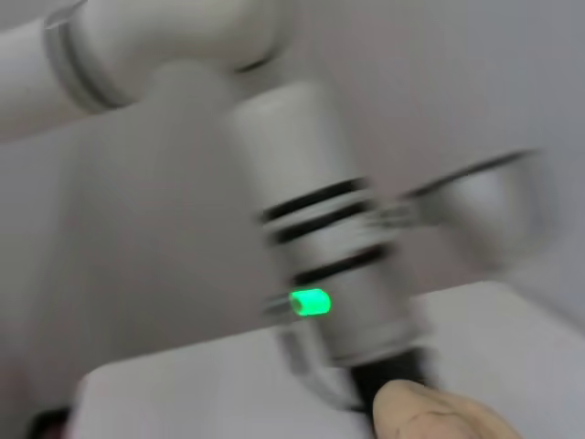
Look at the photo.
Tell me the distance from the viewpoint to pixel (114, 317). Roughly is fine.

~109 centimeters

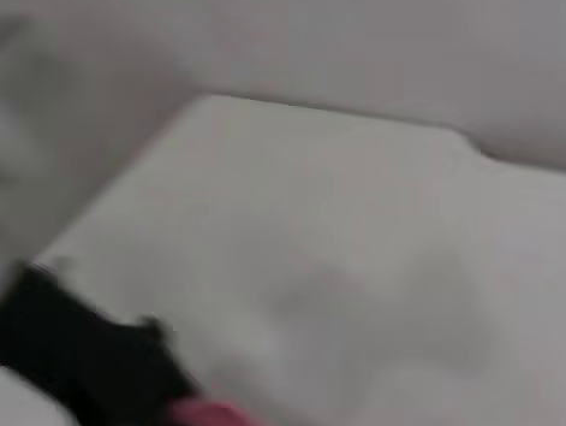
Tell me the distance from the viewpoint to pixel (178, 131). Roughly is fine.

~78 centimeters

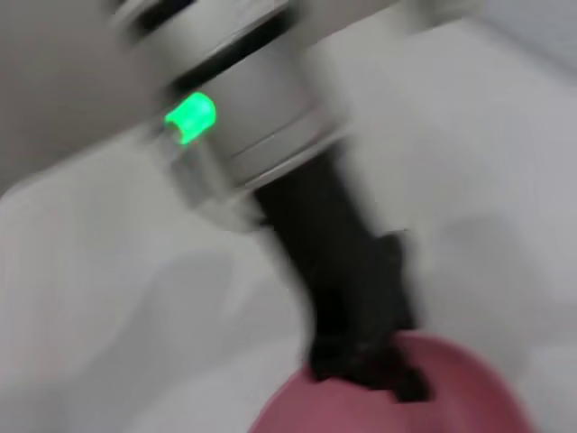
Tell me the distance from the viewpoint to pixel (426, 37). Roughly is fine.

~62 centimeters

